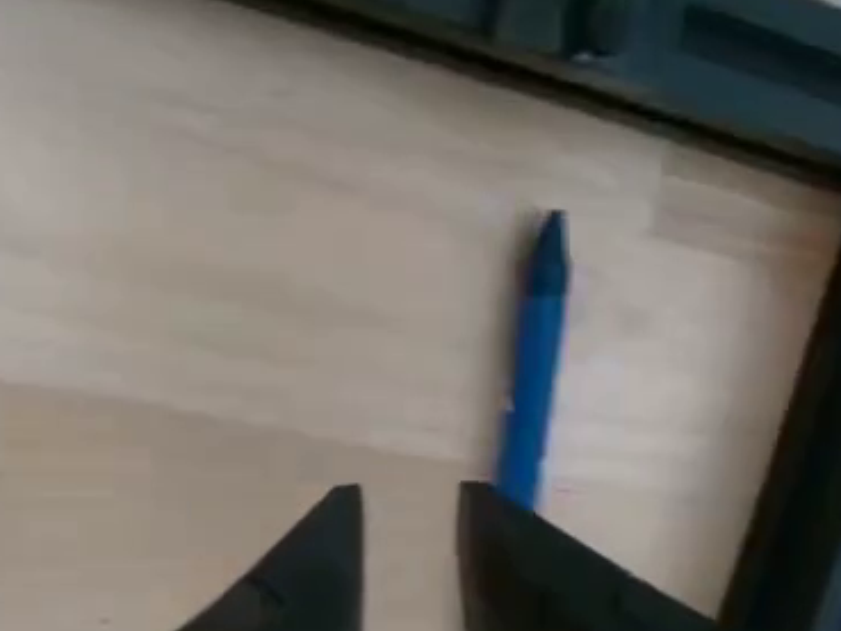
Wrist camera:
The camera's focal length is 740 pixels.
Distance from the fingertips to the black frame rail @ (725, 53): 8.4 cm.
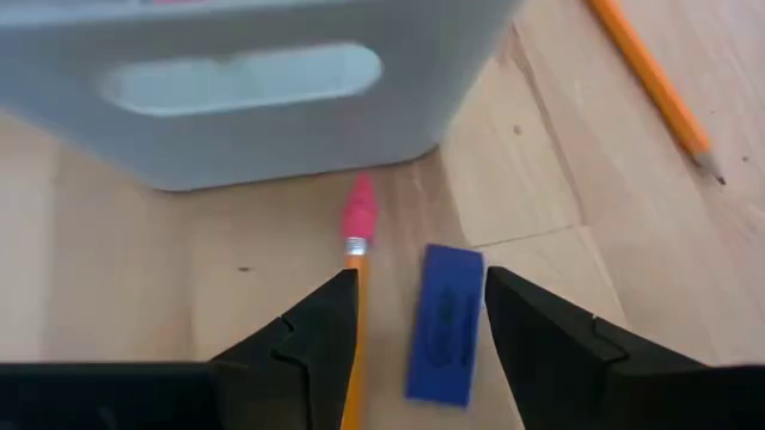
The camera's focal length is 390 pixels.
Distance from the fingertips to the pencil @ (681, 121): 13.2 cm.
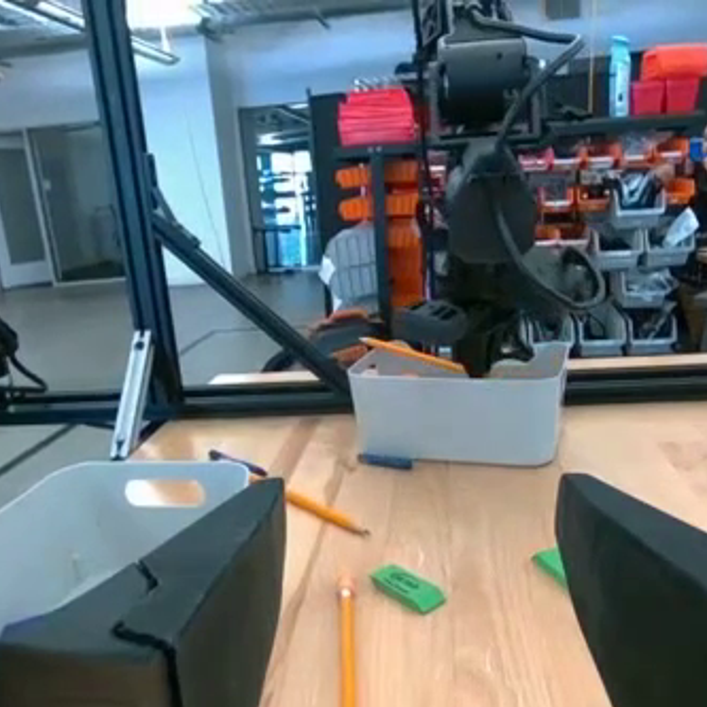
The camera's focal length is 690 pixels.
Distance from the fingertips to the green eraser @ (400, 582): 34.0 cm.
